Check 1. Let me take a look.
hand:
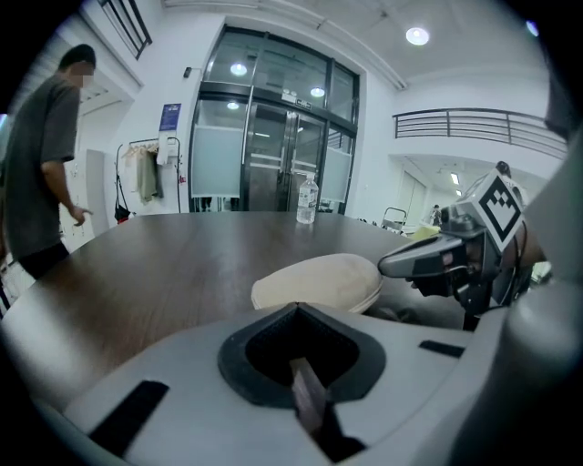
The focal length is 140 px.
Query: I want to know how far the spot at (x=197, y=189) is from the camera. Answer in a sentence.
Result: The distance from the camera to the spot at (x=197, y=189) is 2.10 metres.
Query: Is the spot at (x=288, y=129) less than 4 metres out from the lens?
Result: Yes.
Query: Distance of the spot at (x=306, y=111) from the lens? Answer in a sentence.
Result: The distance between the lens and the spot at (x=306, y=111) is 2.21 metres.
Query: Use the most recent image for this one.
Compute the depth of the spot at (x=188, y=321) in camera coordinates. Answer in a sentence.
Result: The spot at (x=188, y=321) is at a depth of 0.11 metres.
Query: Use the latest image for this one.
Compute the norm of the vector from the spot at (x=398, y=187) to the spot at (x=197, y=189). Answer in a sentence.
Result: The direct distance between the spot at (x=398, y=187) and the spot at (x=197, y=189) works out to 5.37 metres.
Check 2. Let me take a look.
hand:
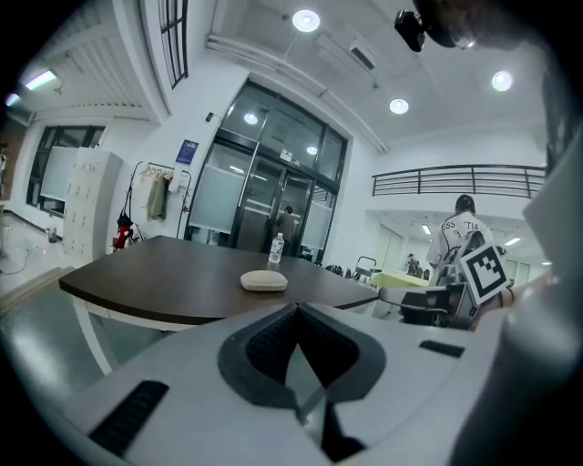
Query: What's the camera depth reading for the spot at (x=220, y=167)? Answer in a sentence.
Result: The spot at (x=220, y=167) is at a depth of 2.55 metres.
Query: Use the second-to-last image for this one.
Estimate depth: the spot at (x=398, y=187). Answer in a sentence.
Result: The distance between the lens and the spot at (x=398, y=187) is 3.68 metres.
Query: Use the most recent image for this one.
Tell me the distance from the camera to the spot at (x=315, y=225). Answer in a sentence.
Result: Measured from the camera, the spot at (x=315, y=225) is 3.75 metres away.
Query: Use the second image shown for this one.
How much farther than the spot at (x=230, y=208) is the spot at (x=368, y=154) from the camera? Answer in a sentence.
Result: Along the viewing axis, the spot at (x=368, y=154) lies beyond the spot at (x=230, y=208) by 1.29 metres.
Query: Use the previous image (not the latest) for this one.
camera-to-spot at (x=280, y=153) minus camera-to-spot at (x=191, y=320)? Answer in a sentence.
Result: From the camera, the spot at (x=280, y=153) is more distant than the spot at (x=191, y=320) by 2.31 metres.
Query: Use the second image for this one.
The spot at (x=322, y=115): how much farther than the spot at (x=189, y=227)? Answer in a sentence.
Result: Depth-wise, the spot at (x=322, y=115) exceeds the spot at (x=189, y=227) by 0.76 metres.
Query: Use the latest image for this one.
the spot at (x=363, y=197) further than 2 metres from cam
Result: Yes.
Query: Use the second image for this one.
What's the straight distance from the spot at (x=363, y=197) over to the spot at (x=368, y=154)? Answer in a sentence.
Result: The Euclidean distance from the spot at (x=363, y=197) to the spot at (x=368, y=154) measures 1.64 metres.
